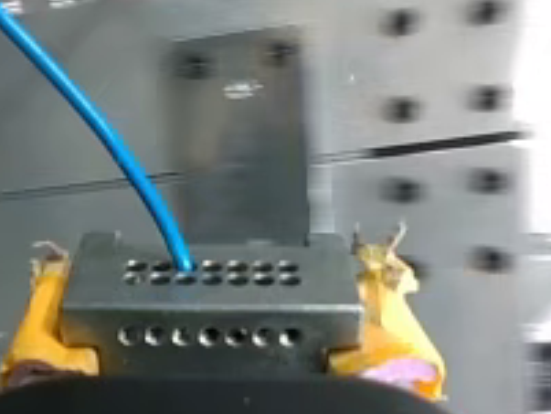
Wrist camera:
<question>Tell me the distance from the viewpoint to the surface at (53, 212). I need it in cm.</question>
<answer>That's 31.7 centimetres.</answer>
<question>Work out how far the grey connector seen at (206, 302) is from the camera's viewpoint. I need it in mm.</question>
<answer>Roughly 117 millimetres from the viewpoint.</answer>
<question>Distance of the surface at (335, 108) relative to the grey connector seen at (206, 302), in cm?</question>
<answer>Looks like 20.0 centimetres.</answer>
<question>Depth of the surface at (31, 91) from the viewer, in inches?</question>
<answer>Roughly 12.2 inches from the viewpoint.</answer>
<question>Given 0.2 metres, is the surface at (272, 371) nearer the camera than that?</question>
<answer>Yep</answer>
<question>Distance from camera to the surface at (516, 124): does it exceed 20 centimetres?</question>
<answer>Yep</answer>
